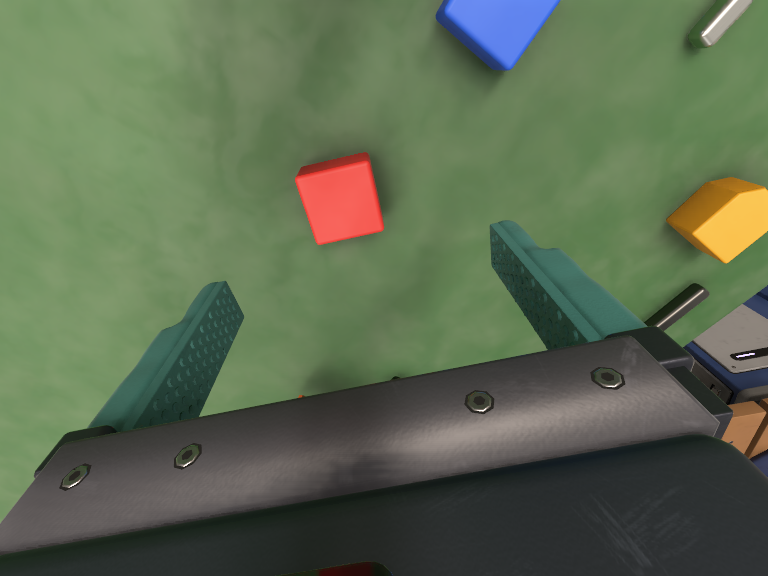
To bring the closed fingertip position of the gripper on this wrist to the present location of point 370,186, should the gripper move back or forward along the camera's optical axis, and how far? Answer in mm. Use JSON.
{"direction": "forward", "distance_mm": 81}

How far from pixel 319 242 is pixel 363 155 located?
0.07 m

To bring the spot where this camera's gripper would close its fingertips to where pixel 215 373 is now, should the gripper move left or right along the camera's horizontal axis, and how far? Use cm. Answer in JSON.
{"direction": "left", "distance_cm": 5.1}

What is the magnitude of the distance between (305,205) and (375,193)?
0.155 ft

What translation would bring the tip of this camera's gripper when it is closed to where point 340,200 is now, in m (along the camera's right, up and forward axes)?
(-0.019, 0.052, 0.084)

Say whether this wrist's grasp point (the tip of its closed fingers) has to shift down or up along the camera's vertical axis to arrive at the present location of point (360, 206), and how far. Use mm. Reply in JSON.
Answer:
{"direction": "up", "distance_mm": 48}

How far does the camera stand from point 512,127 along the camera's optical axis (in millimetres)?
247

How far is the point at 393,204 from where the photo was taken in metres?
0.27

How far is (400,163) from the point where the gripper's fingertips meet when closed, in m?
0.13

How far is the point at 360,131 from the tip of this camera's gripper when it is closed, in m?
0.14

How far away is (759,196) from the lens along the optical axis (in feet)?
0.83

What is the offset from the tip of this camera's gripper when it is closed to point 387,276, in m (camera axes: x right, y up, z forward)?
(0.013, 0.003, 0.153)

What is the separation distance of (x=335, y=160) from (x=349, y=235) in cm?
5.2

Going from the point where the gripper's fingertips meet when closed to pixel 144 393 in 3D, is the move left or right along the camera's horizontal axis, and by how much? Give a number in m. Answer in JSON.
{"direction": "left", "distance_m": 0.056}

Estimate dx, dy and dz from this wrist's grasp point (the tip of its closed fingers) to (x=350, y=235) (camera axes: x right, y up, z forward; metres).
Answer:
(-0.014, 0.030, 0.098)

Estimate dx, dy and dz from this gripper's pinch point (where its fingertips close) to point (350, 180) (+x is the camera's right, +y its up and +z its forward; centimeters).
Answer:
(-1.2, 6.3, 7.8)

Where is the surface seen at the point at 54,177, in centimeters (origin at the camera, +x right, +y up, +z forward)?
(-22.8, 7.6, 24.6)

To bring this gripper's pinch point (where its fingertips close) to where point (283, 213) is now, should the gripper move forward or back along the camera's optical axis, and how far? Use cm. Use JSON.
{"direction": "forward", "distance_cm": 11.8}

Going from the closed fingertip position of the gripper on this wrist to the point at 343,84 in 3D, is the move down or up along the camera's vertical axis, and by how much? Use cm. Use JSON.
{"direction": "up", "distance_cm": 12.3}

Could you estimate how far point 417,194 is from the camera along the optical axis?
0.881ft
